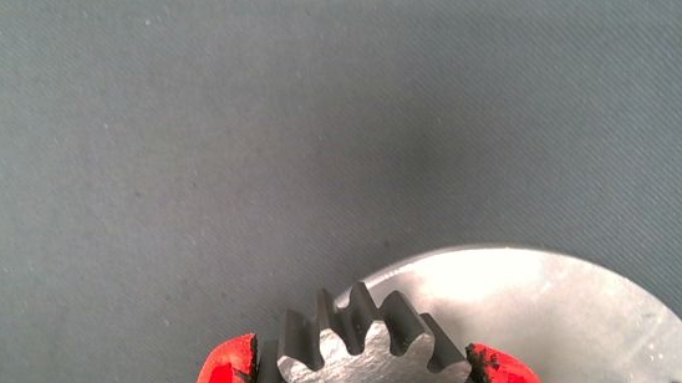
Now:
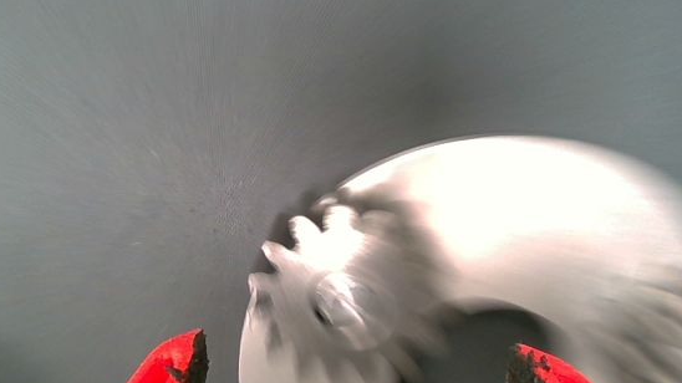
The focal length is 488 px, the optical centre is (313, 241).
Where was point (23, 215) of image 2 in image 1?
[60, 288]
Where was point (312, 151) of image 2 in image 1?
[340, 249]
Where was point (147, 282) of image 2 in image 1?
[172, 359]
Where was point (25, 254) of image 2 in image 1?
[57, 324]
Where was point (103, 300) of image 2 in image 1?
[128, 373]
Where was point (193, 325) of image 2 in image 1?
out of view
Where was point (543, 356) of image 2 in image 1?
on the gripper
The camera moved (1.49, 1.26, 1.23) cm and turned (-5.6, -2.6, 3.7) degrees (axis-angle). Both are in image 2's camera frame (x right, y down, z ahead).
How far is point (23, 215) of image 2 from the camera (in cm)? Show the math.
In image 1: (60, 288)
Lens distortion: small
Without the rotation = (60, 288) rotated by (5.6, 2.6, -3.7) degrees = (91, 255)
Disparity in x = 91 - 23 = 68 px
Pixels from centre = 91 - 313 = -222 px
Depth = (focal length * move right - pixels from centre * move ahead) / disparity = (488 * 1.49 - (-222) * 1.23) / 68 = (727.12 - (-273.06)) / 68 = 1000.18 / 68 = 14.7 cm
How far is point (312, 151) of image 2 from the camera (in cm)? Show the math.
In image 1: (340, 249)
Lens distortion: small
Without the rotation = (340, 249) rotated by (5.6, 2.6, -3.7) degrees = (361, 199)
Disparity in x = 361 - 312 = 49 px
Pixels from centre = 361 - 313 = 48 px
Depth = (focal length * move right - pixels from centre * move ahead) / disparity = (488 * 1.49 - 48 * 1.23) / 49 = (727.12 - 59.04) / 49 = 668.08 / 49 = 13.6 cm
